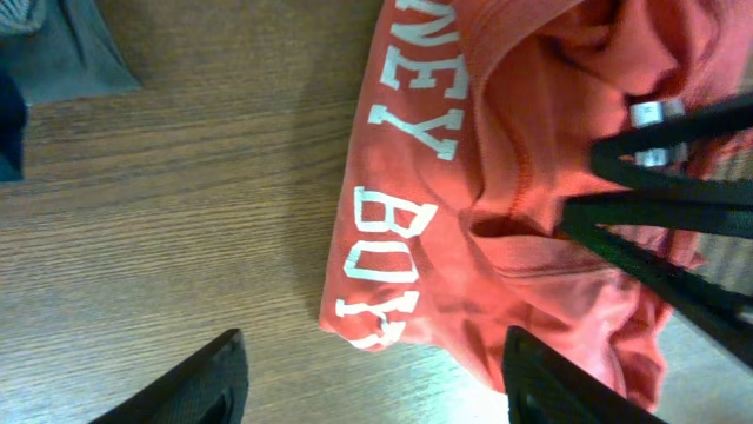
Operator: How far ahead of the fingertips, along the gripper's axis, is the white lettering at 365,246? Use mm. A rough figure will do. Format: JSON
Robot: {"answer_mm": 70}
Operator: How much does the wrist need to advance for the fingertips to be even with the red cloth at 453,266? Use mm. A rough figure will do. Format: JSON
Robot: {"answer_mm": 77}
